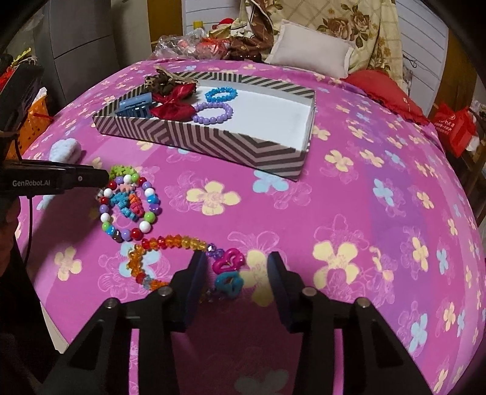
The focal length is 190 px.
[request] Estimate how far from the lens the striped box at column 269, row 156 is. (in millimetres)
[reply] 165 mm
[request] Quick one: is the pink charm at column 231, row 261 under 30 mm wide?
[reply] yes
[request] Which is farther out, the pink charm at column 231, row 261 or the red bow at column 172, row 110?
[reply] the red bow
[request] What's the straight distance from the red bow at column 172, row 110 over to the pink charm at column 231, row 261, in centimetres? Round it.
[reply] 23 cm
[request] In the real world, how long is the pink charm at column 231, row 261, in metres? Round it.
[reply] 0.02 m
